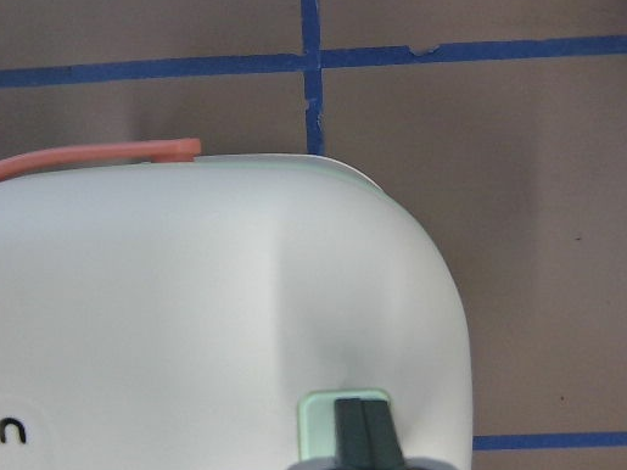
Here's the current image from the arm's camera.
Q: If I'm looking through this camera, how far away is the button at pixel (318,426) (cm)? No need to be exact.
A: The z-distance from the camera to the button at pixel (318,426) is 16 cm.
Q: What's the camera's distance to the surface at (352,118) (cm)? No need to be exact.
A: The camera is separated from the surface at (352,118) by 32 cm.
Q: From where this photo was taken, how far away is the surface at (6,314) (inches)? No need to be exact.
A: The estimated depth of the surface at (6,314) from the camera is 7 in.
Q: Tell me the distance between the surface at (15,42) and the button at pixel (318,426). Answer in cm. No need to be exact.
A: In the real scene, the surface at (15,42) and the button at pixel (318,426) are separated by 28 cm, point to point.
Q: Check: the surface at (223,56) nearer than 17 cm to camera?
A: nope
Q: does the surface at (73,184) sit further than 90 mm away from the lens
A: yep
